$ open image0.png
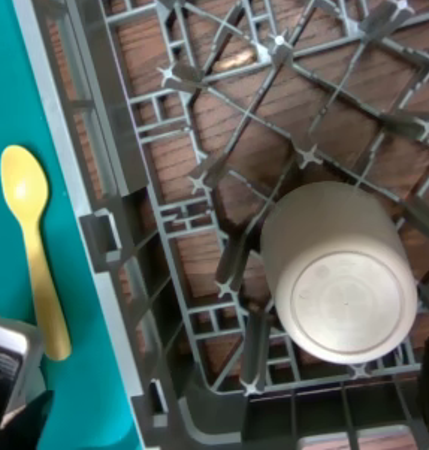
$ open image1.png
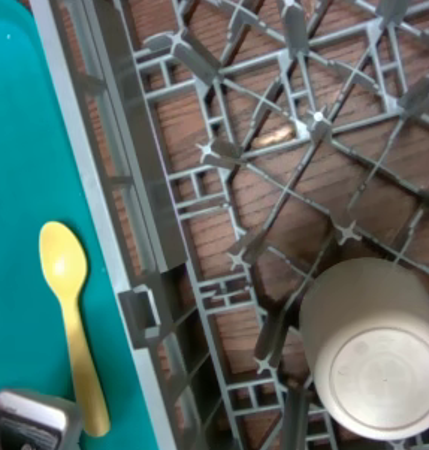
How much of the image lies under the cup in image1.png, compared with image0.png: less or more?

less

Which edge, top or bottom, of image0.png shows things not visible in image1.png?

bottom

